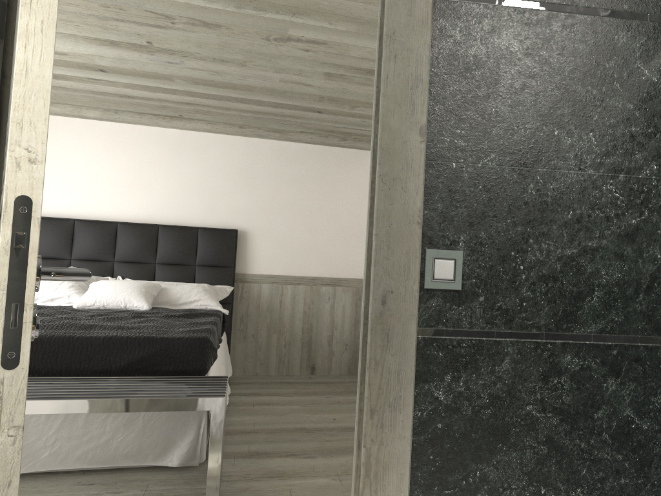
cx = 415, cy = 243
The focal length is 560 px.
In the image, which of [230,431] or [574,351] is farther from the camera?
[230,431]

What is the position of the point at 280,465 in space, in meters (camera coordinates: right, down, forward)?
(-0.85, 1.39, 3.55)

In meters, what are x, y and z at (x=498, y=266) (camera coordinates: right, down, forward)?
(0.28, 0.08, 1.88)

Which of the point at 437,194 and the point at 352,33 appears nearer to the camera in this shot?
the point at 437,194

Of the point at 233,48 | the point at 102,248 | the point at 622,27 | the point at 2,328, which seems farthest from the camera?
the point at 102,248

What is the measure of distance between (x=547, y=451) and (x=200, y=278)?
5.04m

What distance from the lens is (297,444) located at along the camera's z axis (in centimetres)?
399

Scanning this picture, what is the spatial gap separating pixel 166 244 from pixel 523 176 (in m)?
5.11

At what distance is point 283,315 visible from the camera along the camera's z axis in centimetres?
647

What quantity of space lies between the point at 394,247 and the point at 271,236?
4.91 m

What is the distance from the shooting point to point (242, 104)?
5.48 metres

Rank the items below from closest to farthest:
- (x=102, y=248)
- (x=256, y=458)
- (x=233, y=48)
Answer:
1. (x=256, y=458)
2. (x=233, y=48)
3. (x=102, y=248)

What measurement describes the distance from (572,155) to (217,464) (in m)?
2.34

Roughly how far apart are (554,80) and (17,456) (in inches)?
69.3

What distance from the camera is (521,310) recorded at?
1882 mm

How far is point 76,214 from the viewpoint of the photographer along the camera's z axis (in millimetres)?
5899

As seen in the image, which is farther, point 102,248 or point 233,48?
point 102,248

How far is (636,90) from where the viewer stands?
1964mm

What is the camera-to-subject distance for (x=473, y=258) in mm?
1869

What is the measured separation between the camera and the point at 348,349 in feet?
21.9

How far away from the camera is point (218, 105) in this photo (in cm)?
554

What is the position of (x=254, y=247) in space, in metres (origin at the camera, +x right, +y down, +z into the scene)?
(-1.83, 0.04, 6.41)

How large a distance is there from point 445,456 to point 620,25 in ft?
5.20
